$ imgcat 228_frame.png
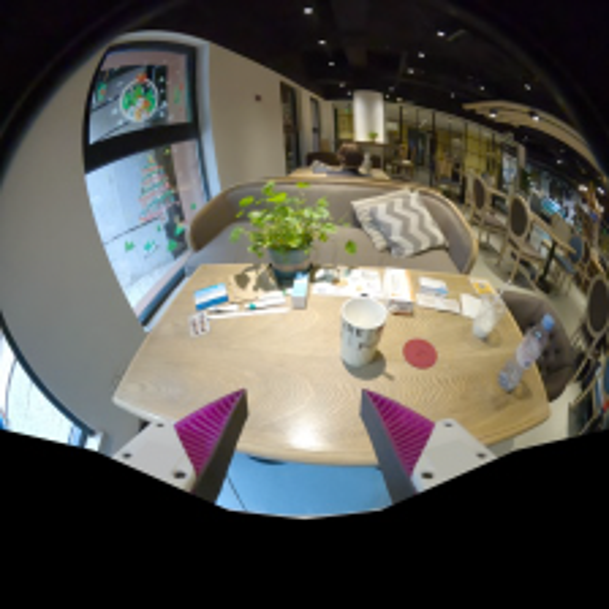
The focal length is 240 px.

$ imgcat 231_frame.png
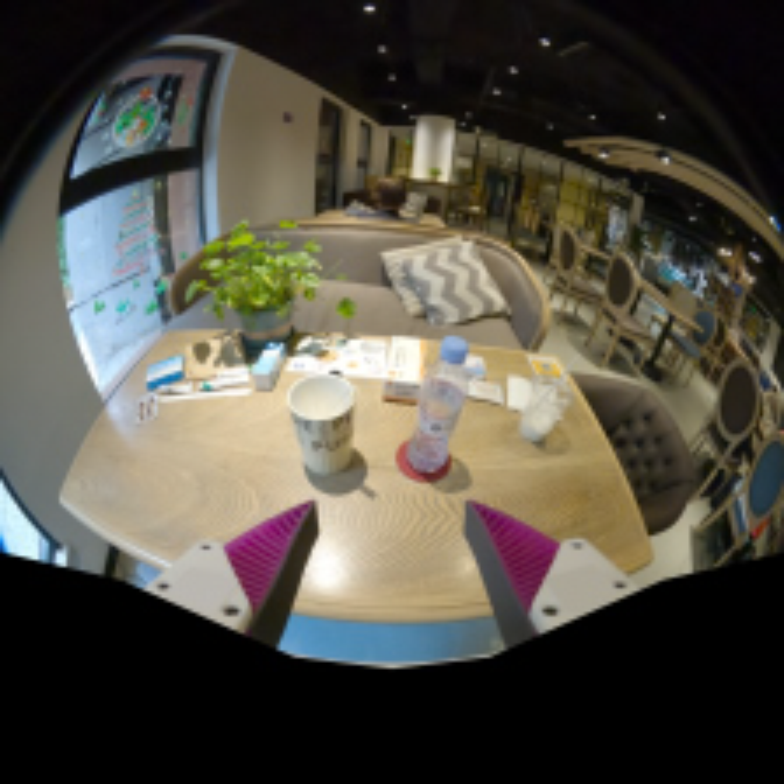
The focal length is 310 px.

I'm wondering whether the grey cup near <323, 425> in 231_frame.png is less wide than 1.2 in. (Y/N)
N
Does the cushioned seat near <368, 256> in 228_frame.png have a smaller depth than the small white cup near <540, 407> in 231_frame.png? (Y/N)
N
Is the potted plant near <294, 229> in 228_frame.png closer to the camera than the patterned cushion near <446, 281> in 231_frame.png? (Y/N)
Y
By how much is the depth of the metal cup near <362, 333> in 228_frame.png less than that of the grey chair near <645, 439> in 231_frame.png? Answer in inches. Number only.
12.5
